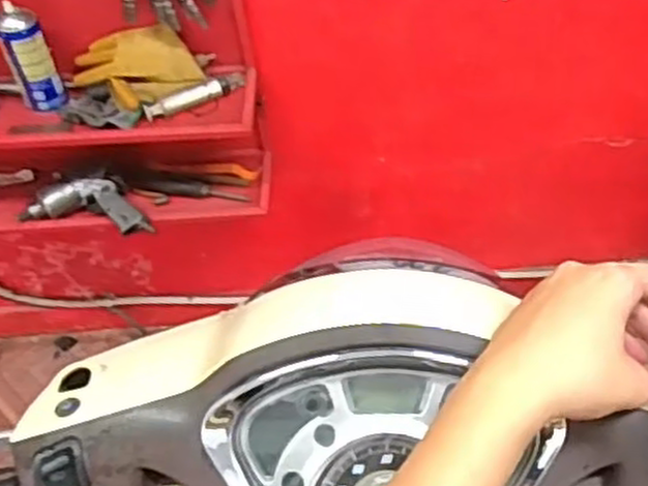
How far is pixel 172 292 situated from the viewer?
184.6 centimetres

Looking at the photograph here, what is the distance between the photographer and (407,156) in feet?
5.108

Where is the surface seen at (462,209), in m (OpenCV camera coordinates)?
(0.304, -0.073, 1.648)

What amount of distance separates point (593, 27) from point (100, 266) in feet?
3.732

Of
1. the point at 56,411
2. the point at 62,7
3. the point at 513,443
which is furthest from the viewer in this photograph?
the point at 62,7

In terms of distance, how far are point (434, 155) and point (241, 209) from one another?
1.313ft

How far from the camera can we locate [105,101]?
131.7 cm

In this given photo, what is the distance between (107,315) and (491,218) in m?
0.921

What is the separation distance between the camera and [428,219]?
165.3 centimetres

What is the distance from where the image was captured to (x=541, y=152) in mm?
1531

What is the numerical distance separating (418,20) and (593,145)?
0.452 m

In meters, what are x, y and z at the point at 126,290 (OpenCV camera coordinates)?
(-0.424, 0.105, 1.851)

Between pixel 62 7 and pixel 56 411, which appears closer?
pixel 56 411

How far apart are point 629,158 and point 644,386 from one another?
1255 mm

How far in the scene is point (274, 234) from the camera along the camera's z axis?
1653mm

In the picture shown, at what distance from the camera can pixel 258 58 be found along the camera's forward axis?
1.355 m

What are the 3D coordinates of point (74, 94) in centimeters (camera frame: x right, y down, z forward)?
(-38.5, -23.8, 133.1)

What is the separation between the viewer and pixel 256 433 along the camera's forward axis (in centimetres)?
46.2

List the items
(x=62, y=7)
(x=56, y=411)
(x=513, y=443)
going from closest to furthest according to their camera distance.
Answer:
(x=513, y=443), (x=56, y=411), (x=62, y=7)

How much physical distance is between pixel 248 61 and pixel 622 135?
0.737 meters

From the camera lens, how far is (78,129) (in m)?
1.320

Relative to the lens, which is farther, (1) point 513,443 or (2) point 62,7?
(2) point 62,7

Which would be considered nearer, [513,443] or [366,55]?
[513,443]
